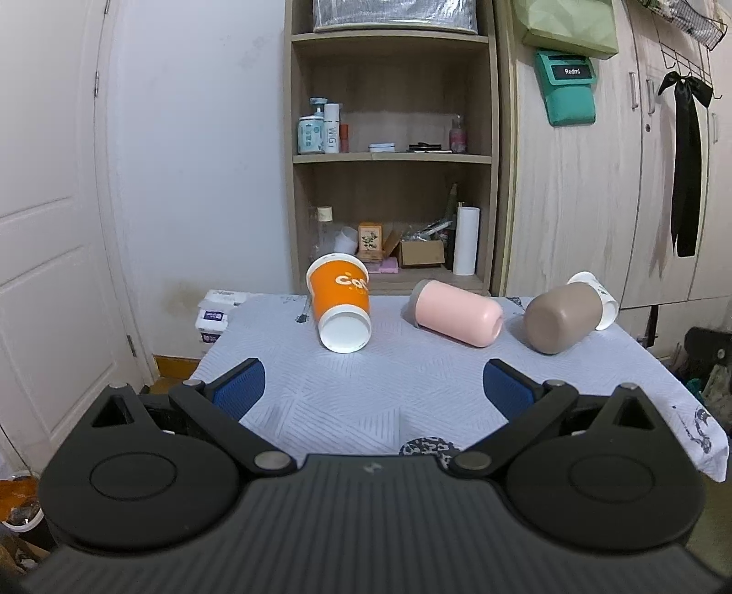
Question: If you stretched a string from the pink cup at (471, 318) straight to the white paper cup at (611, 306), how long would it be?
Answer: 9.6 inches

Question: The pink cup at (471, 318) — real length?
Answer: 4.9 inches

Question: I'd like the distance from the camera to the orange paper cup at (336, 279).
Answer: 17.2 inches

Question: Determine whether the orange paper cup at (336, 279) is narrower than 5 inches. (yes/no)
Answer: Yes

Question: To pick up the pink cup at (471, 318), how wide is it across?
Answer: 2.4 inches

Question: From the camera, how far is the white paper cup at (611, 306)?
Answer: 16.5 inches

